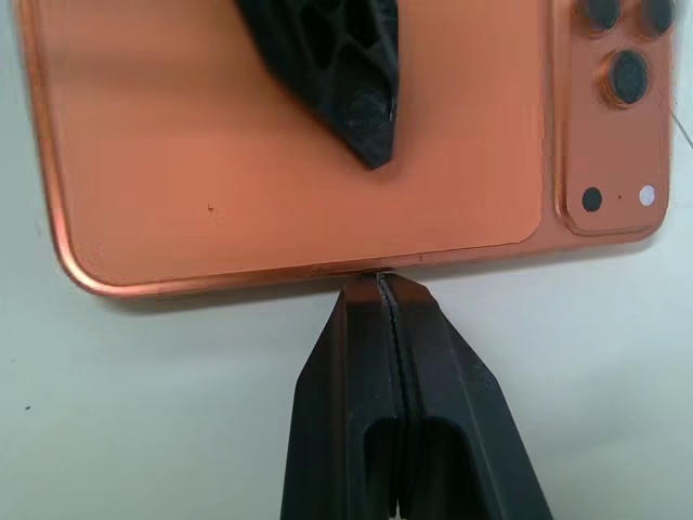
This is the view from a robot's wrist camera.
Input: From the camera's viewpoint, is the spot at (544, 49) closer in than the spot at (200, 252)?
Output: no
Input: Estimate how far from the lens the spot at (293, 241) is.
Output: That's 89 millimeters.
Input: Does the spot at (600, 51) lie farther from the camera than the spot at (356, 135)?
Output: yes
